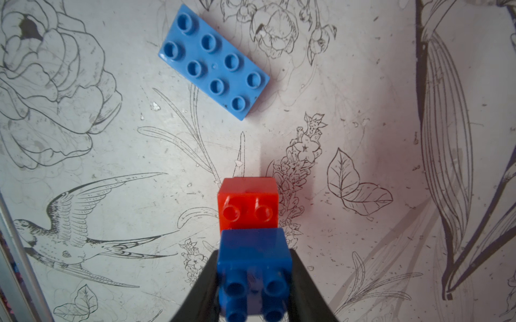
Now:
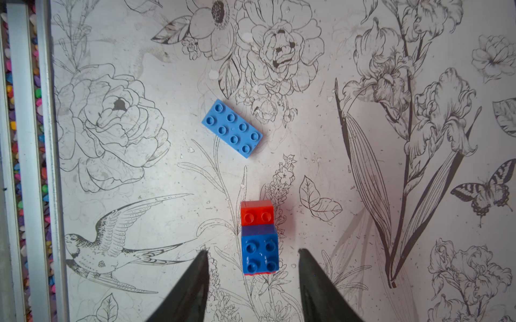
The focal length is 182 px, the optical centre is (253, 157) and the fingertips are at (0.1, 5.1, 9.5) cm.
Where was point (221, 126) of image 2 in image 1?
[192, 60]
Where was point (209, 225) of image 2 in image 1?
[193, 215]
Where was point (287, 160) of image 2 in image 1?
[311, 123]
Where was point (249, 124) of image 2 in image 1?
[245, 57]
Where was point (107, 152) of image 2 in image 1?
[33, 111]
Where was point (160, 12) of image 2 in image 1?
out of view
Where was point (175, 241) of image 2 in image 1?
[150, 233]
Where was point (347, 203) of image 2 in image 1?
[403, 191]
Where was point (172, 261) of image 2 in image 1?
[150, 255]
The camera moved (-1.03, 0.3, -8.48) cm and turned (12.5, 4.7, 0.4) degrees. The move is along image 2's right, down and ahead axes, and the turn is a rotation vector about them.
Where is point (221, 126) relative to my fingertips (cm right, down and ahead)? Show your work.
Match in image 1: (192, 60)
Lens distortion: small
With the camera's turn undone = (192, 60) rotated by (-12.5, -4.7, -0.4) degrees = (180, 105)
Disparity in x = 180 − 221 = -41 px
Pixels from centre = 180 − 253 = -73 px
Depth = (focal length × move right − pixels from centre × move ahead) ÷ disparity = (182 × (-1.03) − (-73) × (-8.48)) ÷ (-41) = (-187.46 − 619.04) ÷ (-41) = -806.5 ÷ (-41) = 19.7 cm
Right of the camera ≈ -3.5 cm
Down from the camera ≈ -3.2 cm
From the fingertips = (right, down, depth) − fingertips = (-3.5, -3.2, 19.7) − (0.1, 5.1, 9.5) = (-3.6, -8.3, 10.2) cm
If I closed now, would that point be between the fingertips? no
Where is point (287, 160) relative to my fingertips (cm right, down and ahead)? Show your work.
Match in image 1: (311, 123)
Lens distortion: small
With the camera's turn undone = (311, 123) rotated by (-12.5, -4.7, -0.4) degrees = (294, 163)
Disparity in x = 294 − 287 = 7 px, too small to triangulate
Depth by eye ≈ 22.8 cm
Right of the camera = (x − centre x) × depth ÷ focal length = (287 − 253) × 22.8 ÷ 182 = 4.3 cm
Down from the camera = (y − centre y) × depth ÷ focal length = (160 − 157) × 22.8 ÷ 182 = 0.4 cm
From the fingertips = (right, down, depth) − fingertips = (4.3, 0.4, 22.8) − (0.1, 5.1, 9.5) = (4.2, -4.7, 13.3) cm
If I closed now, would that point be between the fingertips? no
